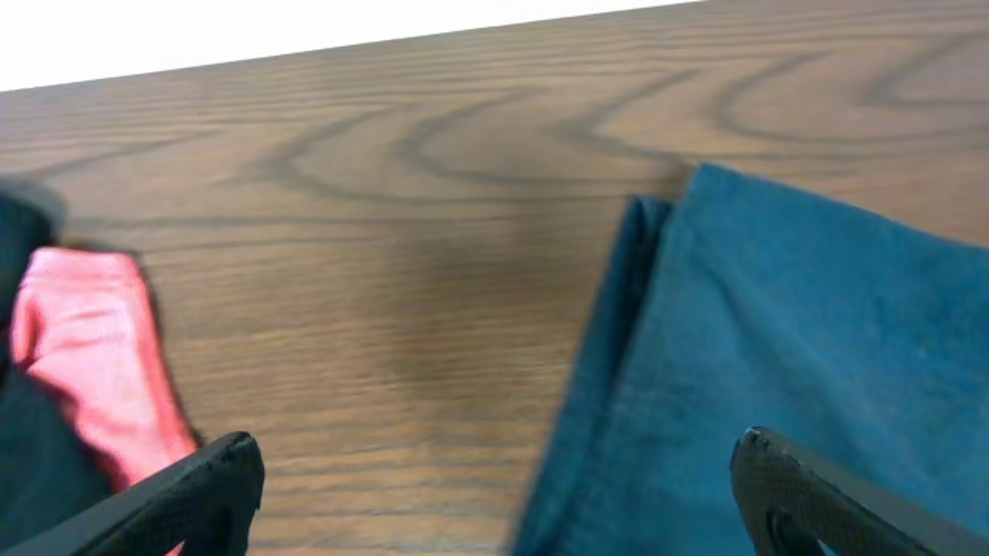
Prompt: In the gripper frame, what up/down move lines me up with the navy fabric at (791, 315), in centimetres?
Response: Down: 6.4 cm.

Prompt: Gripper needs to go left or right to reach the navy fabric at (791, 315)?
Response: Right.

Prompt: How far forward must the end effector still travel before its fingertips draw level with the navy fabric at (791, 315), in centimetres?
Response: 16.3 cm.

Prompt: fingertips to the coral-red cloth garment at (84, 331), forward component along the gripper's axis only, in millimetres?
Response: 161 mm.

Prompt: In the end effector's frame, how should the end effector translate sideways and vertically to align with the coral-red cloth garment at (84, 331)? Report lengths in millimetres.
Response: Left: 227 mm / down: 74 mm.

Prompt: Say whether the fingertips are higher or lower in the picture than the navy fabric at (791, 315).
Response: Lower.

